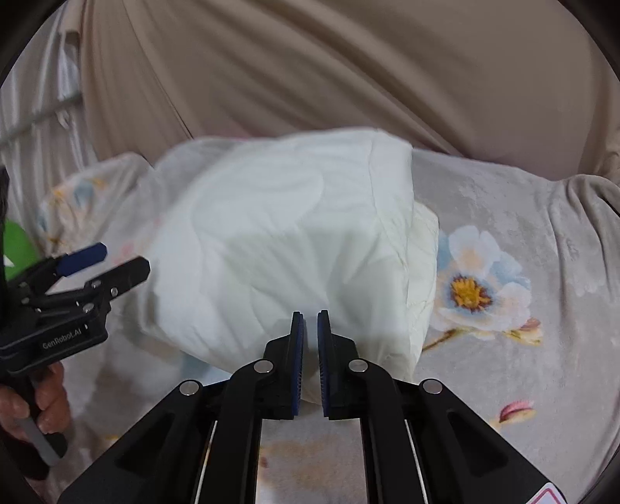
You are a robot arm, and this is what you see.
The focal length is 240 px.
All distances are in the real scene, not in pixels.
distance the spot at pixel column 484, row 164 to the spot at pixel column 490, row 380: 38.8 cm
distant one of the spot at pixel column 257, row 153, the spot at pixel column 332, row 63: the spot at pixel column 332, row 63
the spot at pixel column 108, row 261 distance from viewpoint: 33.0 cm
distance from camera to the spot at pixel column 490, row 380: 14.7 cm
